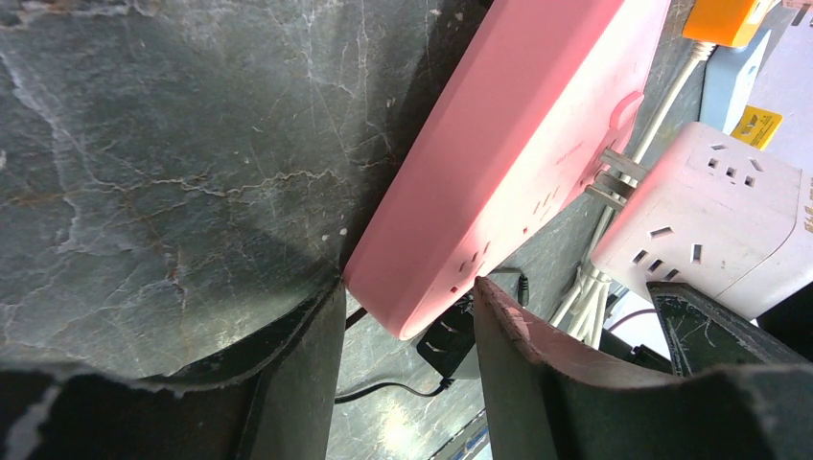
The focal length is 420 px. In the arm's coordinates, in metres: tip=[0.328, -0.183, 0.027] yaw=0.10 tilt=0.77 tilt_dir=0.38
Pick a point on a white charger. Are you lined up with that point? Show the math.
White charger: pixel (709, 230)
Going straight down, the gripper lands at: (407, 283)
Offset right in the picture ≈ 0.082 m
Offset up in the picture ≈ 0.019 m
Picture right, in the arm's axes = (cos(yaw), sin(yaw)) = (cos(0.10), sin(0.10)) = (0.995, 0.100)
Picture up, in the arm's axes = (-sin(yaw), cos(yaw)) = (-0.100, 0.995)
Move = offset right × picture right + offset up × picture up = 0.082 × (0.995, 0.100) + 0.019 × (-0.100, 0.995) = (0.080, 0.027) m
Target = tip + move = (0.328, -0.183) + (0.080, 0.027) = (0.408, -0.156) m
Distance to move = √(0.080² + 0.027²) = 0.084 m
Lined up (within 0.02 m)? 0.084 ≥ 0.02, so no
